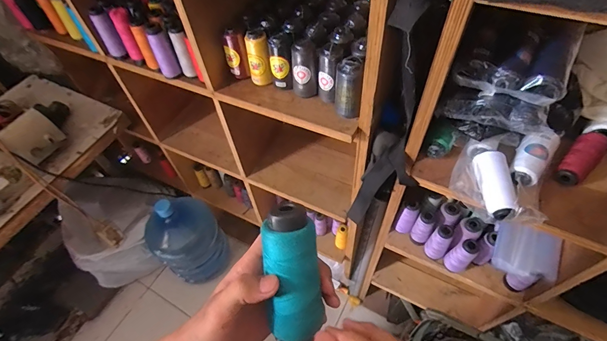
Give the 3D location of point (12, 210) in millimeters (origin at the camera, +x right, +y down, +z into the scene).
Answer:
(-775, 107, 850)

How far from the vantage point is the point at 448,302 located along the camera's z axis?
99.3 cm

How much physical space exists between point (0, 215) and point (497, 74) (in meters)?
1.16

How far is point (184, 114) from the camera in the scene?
3.452 ft

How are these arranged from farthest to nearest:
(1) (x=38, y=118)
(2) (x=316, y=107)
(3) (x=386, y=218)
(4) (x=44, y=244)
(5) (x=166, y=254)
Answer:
(4) (x=44, y=244) → (5) (x=166, y=254) → (1) (x=38, y=118) → (3) (x=386, y=218) → (2) (x=316, y=107)

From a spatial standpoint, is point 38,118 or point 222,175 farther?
point 222,175

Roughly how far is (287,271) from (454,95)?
0.43 meters

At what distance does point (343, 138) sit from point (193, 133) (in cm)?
65.0

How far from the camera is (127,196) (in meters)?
1.30

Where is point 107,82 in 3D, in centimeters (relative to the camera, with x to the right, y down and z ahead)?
(-71.3, -32.0, 116.1)

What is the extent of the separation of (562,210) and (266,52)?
0.58 m

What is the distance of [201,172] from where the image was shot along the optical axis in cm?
119.6

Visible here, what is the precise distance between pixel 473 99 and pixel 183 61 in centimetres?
56.5

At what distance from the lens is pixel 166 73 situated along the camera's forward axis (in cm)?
72.3

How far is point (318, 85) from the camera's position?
62.1 cm

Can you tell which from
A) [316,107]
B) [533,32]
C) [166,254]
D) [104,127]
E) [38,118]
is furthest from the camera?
[166,254]

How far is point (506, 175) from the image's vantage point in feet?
1.70

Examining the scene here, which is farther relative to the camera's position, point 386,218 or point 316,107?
point 386,218

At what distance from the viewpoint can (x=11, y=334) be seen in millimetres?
1241

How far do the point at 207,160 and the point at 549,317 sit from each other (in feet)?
3.17

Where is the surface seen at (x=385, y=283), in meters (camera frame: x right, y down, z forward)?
(0.266, 0.367, 1.038)

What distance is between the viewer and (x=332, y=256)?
3.605ft

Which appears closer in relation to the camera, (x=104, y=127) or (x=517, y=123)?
(x=517, y=123)
